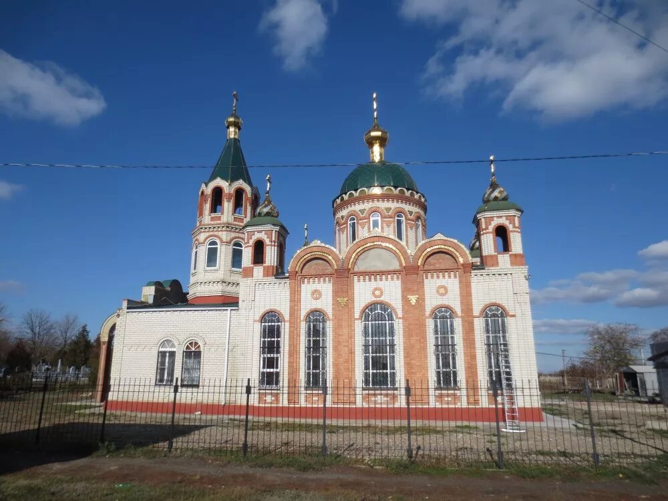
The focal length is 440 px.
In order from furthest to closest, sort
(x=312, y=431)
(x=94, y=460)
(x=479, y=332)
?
(x=479, y=332), (x=312, y=431), (x=94, y=460)

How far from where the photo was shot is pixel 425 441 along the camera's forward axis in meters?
14.3

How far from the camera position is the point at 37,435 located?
13.1 m

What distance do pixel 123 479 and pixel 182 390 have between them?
13118 mm

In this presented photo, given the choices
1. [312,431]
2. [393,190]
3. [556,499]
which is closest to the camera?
[556,499]

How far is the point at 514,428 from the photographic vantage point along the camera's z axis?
55.4ft

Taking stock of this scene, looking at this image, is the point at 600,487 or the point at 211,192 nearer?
the point at 600,487

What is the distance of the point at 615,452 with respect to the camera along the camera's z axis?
12.6 meters

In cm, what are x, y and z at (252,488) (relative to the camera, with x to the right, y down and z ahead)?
(-164, 476, 887)

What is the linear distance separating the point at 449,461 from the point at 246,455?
511cm

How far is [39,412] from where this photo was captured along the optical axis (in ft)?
72.1

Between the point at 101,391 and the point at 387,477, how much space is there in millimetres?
21676

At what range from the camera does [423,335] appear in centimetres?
2027

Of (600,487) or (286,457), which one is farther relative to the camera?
(286,457)

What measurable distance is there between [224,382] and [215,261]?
7955 millimetres

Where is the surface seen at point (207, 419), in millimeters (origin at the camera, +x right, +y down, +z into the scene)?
(-5603, 7465, 19625)

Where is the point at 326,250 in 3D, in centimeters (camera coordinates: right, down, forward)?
(-38, 2, 2216)

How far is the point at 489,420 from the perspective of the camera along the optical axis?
18.5 meters

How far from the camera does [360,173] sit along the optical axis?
91.9 feet

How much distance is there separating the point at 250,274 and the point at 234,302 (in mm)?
2580

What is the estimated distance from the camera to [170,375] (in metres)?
22.5

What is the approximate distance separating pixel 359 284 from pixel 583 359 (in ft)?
152

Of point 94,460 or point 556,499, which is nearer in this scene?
point 556,499
